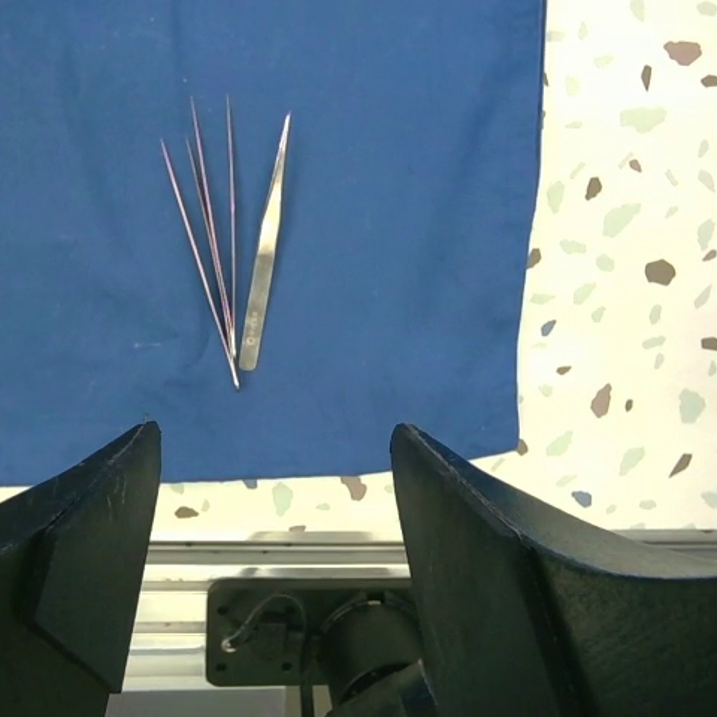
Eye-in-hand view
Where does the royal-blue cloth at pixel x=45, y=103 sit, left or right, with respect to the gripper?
Left, no doubt.

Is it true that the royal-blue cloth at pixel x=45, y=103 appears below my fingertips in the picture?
No.

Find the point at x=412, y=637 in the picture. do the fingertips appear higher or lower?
In the picture, the fingertips appear higher than the point at x=412, y=637.

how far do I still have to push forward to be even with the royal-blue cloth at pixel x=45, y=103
Something like 196 mm.

